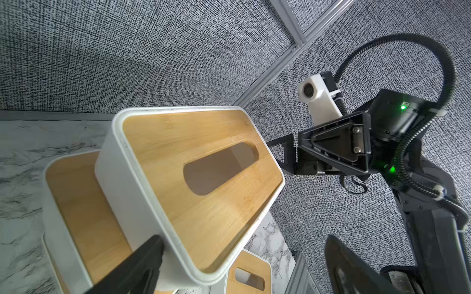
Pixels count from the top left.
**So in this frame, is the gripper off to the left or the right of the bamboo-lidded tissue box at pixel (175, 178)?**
right

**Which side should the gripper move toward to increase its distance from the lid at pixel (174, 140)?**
right

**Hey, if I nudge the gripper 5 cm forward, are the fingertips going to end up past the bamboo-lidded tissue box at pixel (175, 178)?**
yes

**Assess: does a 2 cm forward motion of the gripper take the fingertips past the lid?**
no

